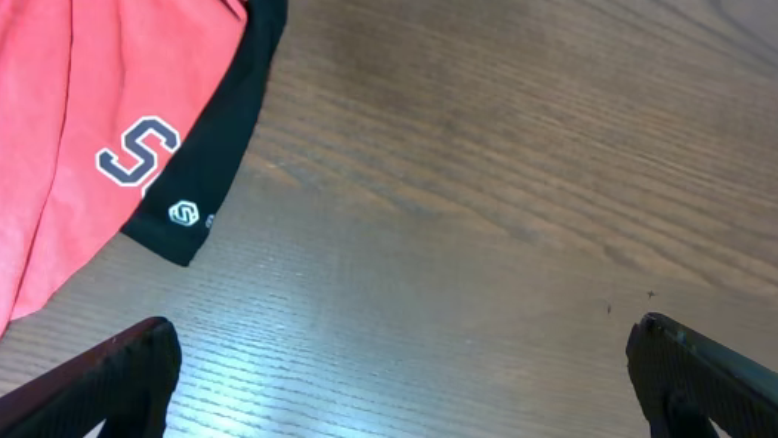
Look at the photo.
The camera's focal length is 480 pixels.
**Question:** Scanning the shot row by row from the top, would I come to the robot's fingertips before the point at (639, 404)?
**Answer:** yes

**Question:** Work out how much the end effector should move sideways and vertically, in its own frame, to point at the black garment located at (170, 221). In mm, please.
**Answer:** left: 158 millimetres, down: 99 millimetres

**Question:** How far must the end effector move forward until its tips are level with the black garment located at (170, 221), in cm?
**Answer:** about 20.3 centimetres

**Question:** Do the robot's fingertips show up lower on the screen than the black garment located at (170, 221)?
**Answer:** yes

